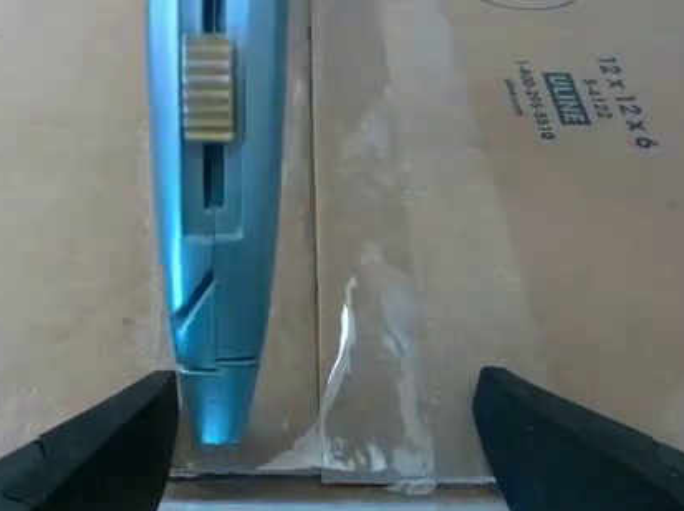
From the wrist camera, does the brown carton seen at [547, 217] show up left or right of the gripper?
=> right
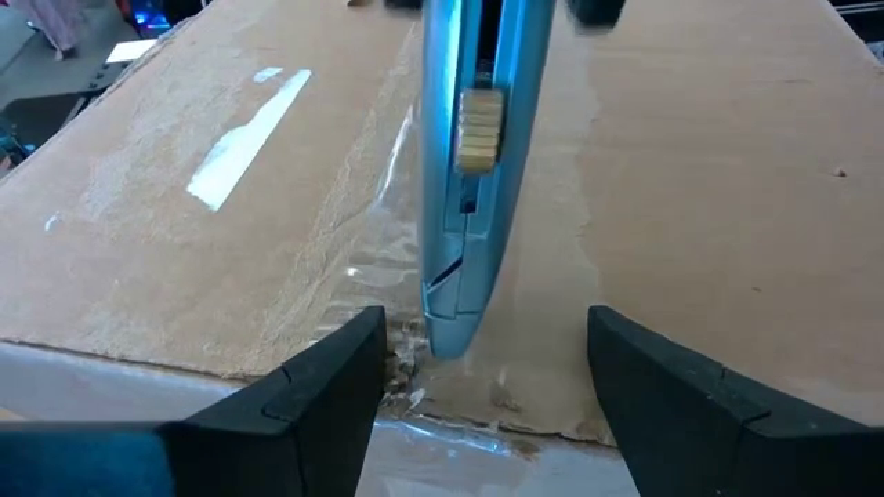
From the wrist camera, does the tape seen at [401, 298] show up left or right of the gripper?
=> left
